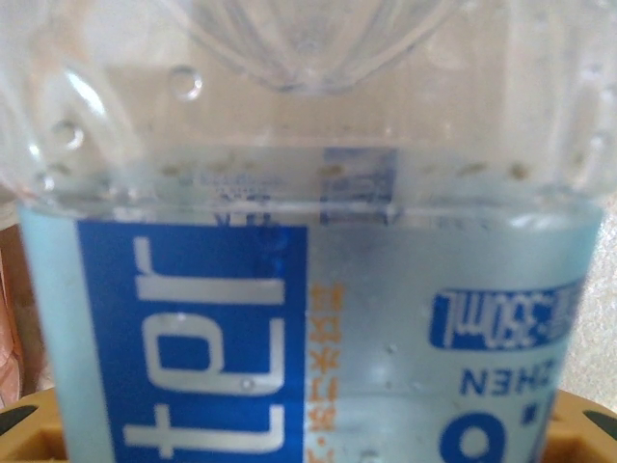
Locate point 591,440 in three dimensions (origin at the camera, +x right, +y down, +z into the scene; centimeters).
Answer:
(4.2, 3.1, 5.5)

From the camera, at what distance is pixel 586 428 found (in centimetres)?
5.8

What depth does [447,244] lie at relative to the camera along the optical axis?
1.25 inches

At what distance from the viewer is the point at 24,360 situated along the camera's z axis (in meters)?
0.117

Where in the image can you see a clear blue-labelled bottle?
[308,318]

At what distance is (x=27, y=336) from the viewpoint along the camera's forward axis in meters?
0.115

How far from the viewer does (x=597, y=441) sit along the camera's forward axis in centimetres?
5.5

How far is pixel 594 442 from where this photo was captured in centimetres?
5.5

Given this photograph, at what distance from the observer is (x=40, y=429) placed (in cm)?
5.8

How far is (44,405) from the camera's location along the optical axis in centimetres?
6.4
